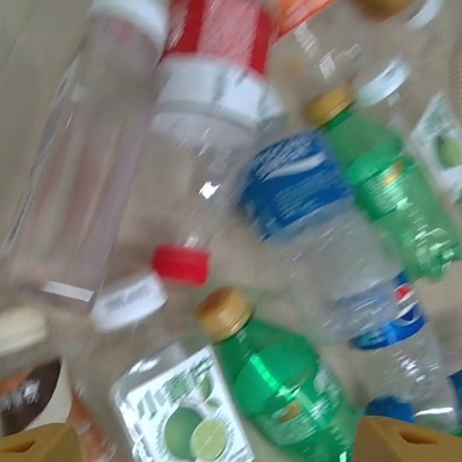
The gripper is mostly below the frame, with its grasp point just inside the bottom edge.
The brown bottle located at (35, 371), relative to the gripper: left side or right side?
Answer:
left
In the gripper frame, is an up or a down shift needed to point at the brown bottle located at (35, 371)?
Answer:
down
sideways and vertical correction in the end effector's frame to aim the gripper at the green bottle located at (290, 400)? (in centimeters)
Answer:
right 4.4, down 10.3
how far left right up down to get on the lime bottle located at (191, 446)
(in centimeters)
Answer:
left 1.1, down 11.4
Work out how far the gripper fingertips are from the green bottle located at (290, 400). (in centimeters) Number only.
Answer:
17.0
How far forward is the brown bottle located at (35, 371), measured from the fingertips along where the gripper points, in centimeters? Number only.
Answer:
9.7
